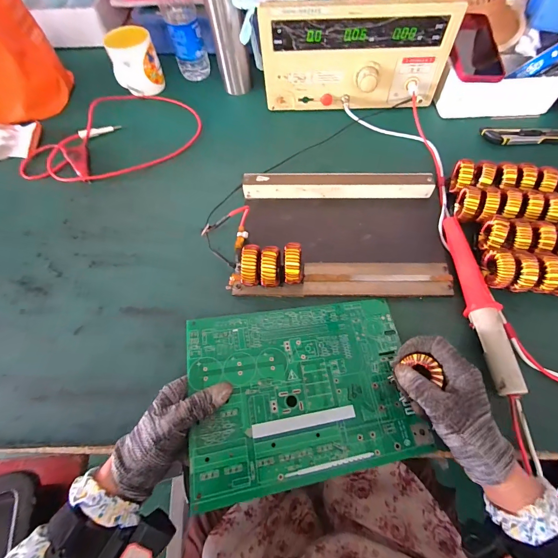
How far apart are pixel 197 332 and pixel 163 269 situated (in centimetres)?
14.8

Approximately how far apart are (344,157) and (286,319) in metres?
0.335

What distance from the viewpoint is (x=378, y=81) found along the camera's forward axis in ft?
1.732

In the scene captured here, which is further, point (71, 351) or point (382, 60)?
point (382, 60)

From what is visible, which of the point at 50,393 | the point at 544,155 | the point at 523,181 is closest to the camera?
the point at 50,393

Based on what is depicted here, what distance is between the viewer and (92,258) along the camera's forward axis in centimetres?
46.5

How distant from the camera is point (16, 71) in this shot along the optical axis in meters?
0.548

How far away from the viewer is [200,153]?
54.8 cm

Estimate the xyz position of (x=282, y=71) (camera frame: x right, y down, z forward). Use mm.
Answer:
(8, -360, 522)

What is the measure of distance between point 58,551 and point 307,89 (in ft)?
2.195

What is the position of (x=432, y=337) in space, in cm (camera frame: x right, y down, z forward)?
(17.1, 6.5, 32.3)

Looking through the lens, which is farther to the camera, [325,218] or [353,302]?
[325,218]

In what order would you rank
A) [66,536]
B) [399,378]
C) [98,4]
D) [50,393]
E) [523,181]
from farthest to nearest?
1. [98,4]
2. [523,181]
3. [50,393]
4. [399,378]
5. [66,536]

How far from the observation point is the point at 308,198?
469 mm

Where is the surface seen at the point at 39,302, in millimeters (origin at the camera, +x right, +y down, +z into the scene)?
(-323, 32, 436)

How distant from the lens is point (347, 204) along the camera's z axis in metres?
0.461

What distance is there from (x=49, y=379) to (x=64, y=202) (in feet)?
0.932

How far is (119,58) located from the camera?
0.557 metres

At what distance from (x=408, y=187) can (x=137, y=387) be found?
464 mm

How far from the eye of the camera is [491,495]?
0.907 feet

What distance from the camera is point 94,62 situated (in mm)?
776

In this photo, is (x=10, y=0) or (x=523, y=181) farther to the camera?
(x=10, y=0)

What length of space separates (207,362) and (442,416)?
240 mm
